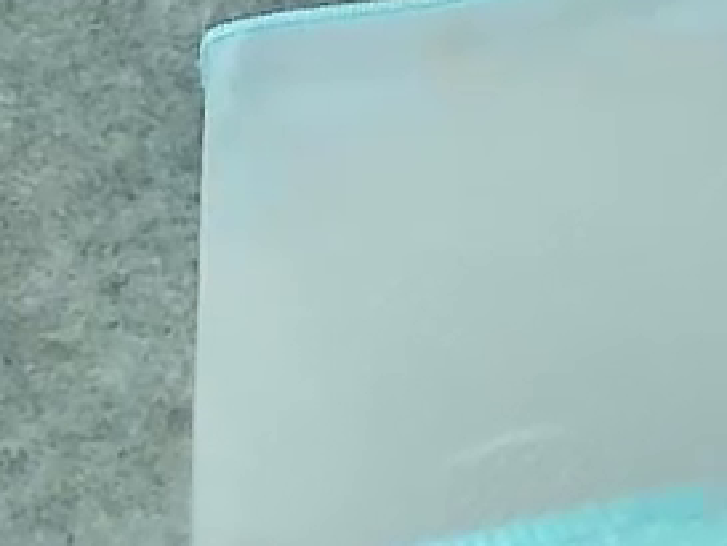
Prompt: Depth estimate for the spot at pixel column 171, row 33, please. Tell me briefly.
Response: Measured from the camera, the spot at pixel column 171, row 33 is 11.8 inches away.

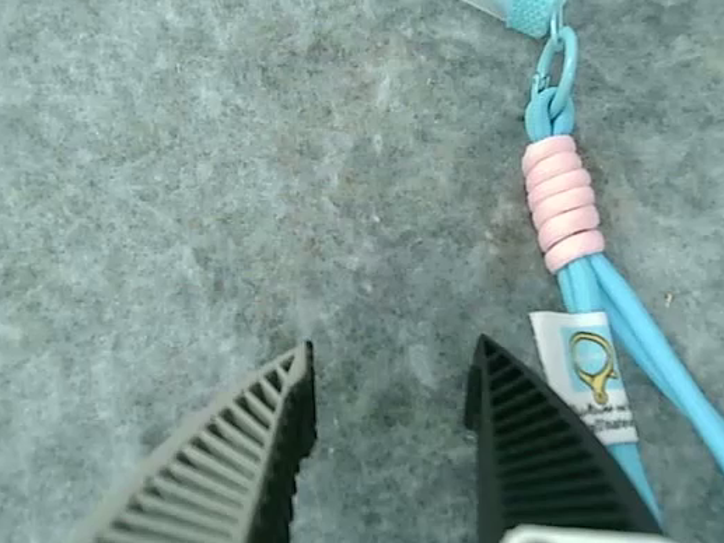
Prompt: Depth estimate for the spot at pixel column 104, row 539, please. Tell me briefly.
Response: Measured from the camera, the spot at pixel column 104, row 539 is 3.2 inches away.

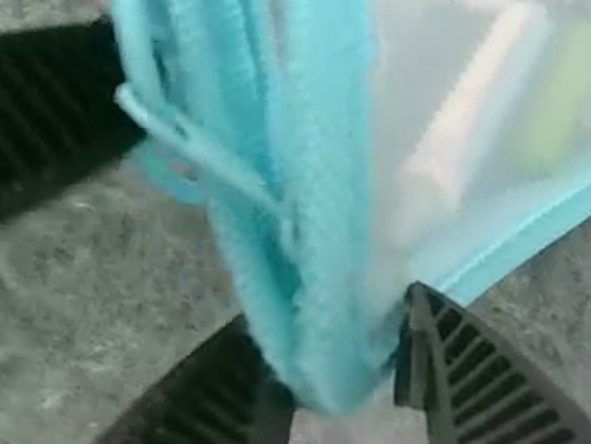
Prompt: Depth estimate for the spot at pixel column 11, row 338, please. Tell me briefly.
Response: Measured from the camera, the spot at pixel column 11, row 338 is 8.4 inches away.

